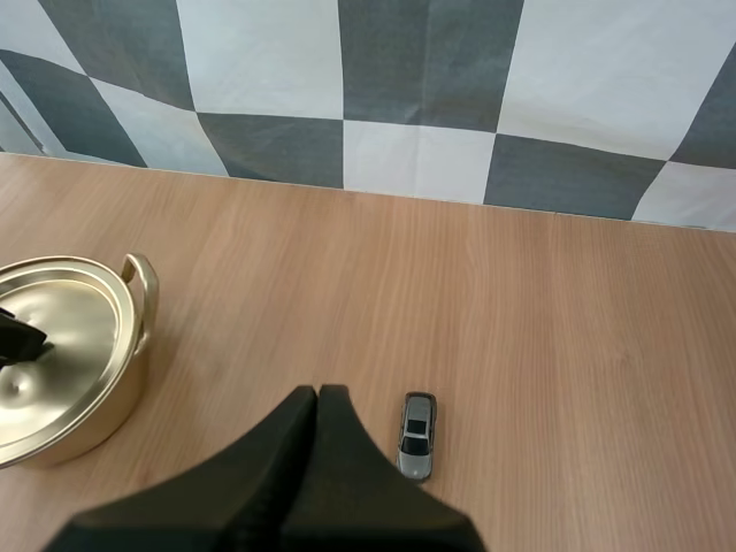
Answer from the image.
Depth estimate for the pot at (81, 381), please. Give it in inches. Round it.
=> 12 in
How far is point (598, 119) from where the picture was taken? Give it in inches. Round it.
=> 16 in
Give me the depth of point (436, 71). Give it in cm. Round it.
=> 41 cm
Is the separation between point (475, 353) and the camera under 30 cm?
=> No
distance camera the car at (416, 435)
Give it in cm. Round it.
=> 33 cm
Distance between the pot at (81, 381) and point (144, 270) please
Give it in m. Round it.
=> 0.09 m
